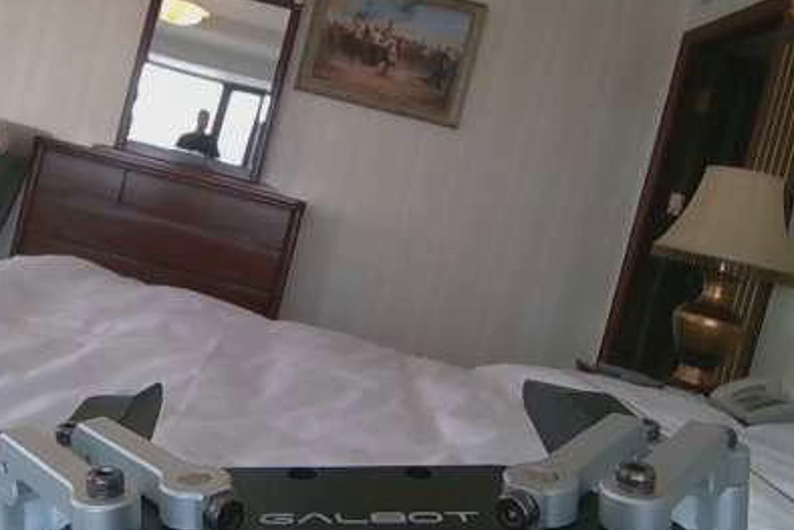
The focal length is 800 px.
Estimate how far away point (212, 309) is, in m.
1.587
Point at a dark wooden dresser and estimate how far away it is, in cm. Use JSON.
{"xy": [162, 224], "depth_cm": 318.7}
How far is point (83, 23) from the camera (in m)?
3.590
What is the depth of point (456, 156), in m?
3.645
